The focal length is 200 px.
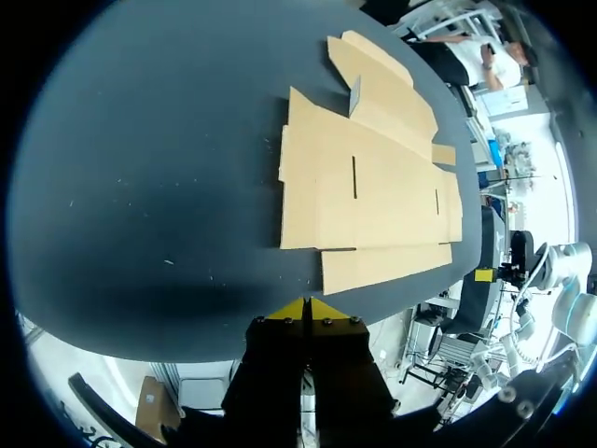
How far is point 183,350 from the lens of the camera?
108 mm

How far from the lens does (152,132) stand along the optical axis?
10.0cm

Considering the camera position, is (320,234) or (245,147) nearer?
(245,147)

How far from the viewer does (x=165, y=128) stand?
0.105 metres

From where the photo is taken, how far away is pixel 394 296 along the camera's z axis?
218mm

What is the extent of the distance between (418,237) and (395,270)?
68mm

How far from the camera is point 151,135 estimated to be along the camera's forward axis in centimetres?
10.0

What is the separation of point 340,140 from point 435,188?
20.9cm

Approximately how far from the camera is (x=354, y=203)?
0.608 feet

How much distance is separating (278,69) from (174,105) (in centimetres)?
10.8

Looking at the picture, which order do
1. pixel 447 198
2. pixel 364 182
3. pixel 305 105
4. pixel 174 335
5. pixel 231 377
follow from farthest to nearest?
pixel 231 377 → pixel 447 198 → pixel 364 182 → pixel 305 105 → pixel 174 335

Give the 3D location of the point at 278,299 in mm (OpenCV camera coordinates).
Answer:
(-23, 54, 148)

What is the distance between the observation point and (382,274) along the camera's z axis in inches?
7.93

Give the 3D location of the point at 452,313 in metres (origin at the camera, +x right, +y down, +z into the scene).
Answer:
(1.337, 0.757, 1.316)

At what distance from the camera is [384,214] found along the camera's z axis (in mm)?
208

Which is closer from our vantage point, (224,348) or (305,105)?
(224,348)

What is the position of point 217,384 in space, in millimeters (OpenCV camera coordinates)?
(-403, 693, 616)

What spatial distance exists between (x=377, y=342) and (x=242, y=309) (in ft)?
4.961

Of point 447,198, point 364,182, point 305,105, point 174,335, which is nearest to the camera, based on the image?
point 174,335

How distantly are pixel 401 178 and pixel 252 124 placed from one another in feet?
0.622

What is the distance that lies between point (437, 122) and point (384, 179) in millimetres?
296

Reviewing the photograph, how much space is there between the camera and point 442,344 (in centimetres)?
125.2

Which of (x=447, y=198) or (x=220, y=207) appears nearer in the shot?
(x=220, y=207)
